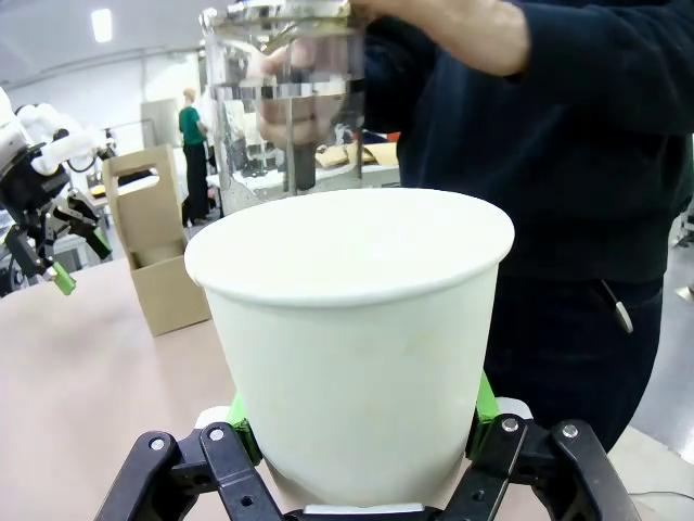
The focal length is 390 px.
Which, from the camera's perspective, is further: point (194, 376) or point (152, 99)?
point (152, 99)

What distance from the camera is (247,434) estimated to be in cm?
10.5

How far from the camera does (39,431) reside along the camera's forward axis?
0.282 metres

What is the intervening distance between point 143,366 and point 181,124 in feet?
14.761

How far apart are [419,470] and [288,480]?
0.036 metres

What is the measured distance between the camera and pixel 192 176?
4.358 m

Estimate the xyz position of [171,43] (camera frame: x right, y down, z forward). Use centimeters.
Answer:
(-256.6, -328.3, 473.2)

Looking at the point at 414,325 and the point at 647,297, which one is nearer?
the point at 414,325

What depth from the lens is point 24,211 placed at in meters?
0.343

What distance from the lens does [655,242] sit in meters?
0.264

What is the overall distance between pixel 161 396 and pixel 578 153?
1.396 feet

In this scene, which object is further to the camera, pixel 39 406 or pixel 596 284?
pixel 39 406

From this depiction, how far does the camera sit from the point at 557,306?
0.305 metres

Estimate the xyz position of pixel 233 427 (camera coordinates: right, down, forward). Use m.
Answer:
(-0.031, 0.044, 0.101)

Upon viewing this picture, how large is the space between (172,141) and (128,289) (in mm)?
5677

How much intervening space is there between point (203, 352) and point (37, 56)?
5622 millimetres

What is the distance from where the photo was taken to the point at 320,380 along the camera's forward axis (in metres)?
0.076

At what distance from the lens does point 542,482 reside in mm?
87

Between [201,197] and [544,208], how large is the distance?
4.583 meters

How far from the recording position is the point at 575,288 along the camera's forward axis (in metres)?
0.292

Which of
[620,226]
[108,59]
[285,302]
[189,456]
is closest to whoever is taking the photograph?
[285,302]

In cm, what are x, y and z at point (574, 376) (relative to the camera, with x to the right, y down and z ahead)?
(20.7, 9.8, 31.1)

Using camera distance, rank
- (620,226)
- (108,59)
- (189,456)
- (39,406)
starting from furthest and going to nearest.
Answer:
(108,59) > (39,406) > (620,226) > (189,456)
